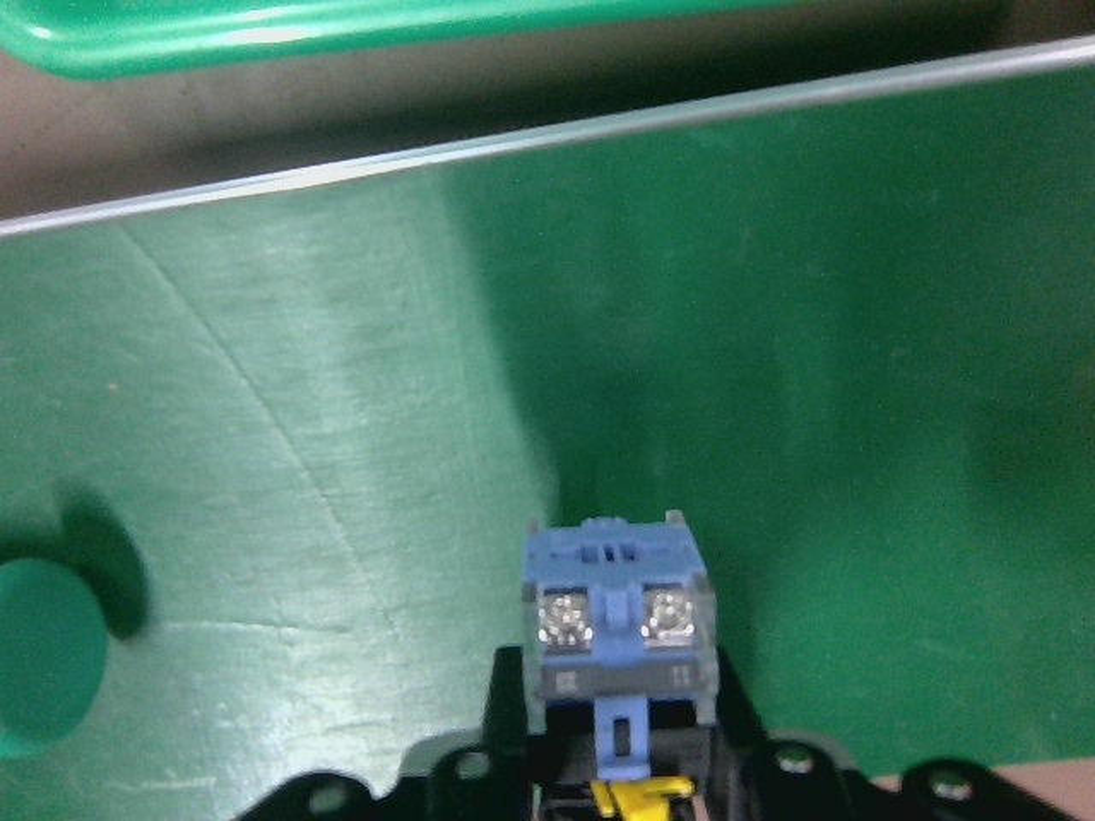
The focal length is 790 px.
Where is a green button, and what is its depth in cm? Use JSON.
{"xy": [52, 616], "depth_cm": 17.1}
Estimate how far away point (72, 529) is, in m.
0.17
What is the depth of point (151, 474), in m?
0.16
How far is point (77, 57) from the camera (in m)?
0.17
